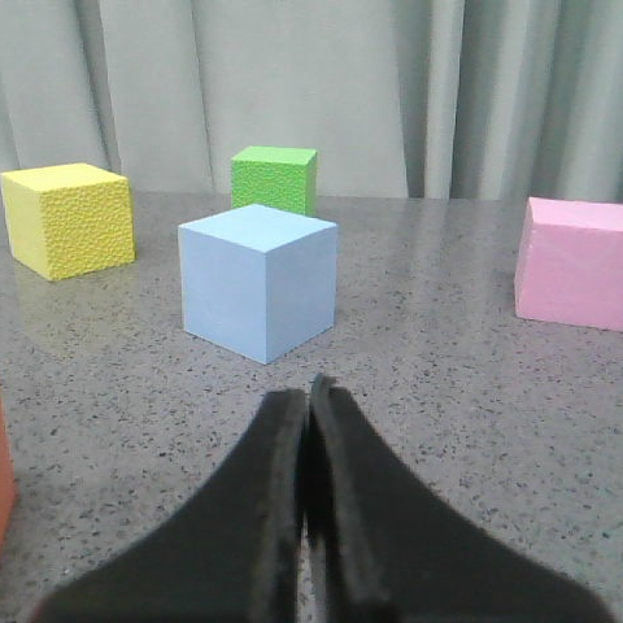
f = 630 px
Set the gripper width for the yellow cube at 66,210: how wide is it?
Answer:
A grasp on the yellow cube at 66,210 requires a jaw opening of about 8.3 centimetres.
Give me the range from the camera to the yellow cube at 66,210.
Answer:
The yellow cube at 66,210 has a depth from the camera of 40.1 centimetres.
